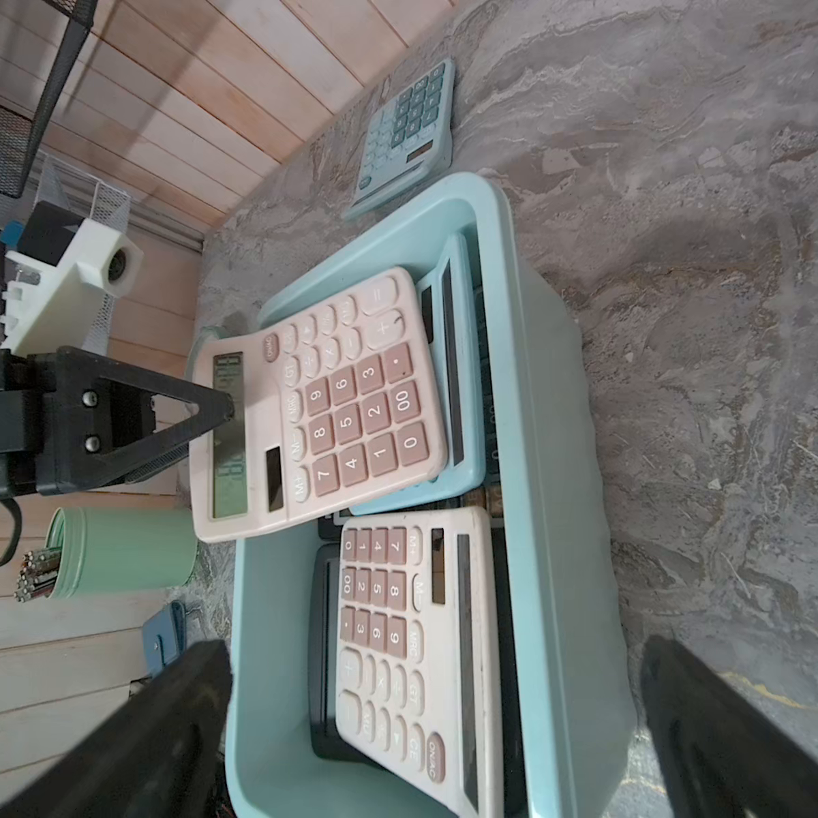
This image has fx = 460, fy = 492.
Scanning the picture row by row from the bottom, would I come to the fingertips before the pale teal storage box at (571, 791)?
no
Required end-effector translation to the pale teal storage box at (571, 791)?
4.5 centimetres to the right, 9.1 centimetres down, 2.2 centimetres forward
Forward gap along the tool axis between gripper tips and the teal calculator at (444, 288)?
17.4 centimetres
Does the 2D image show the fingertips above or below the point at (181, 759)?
above
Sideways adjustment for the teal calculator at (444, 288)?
0.1 centimetres to the right
